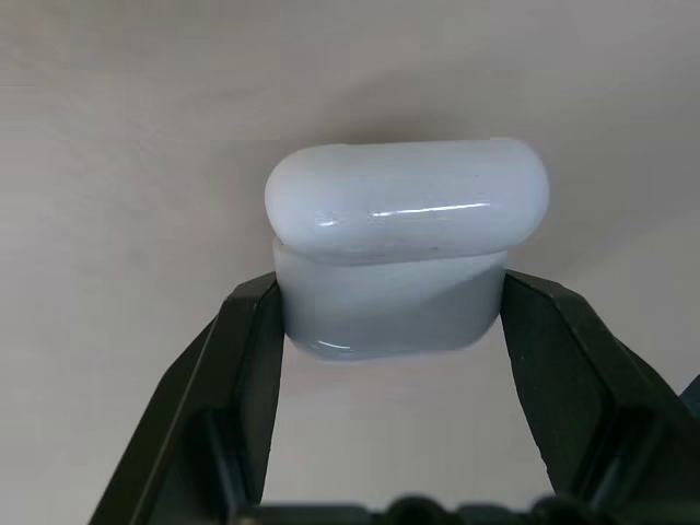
farther from lens, the spot at [287, 341] or the spot at [389, 156] ... the spot at [287, 341]
estimated depth of the spot at [418, 270] ... 0.085 metres
depth reading for the white case at [406, 257] ... 0.081 metres
estimated depth of the spot at [179, 393] ... 0.064 metres
viewer distance to the spot at [267, 55] ... 0.091 metres
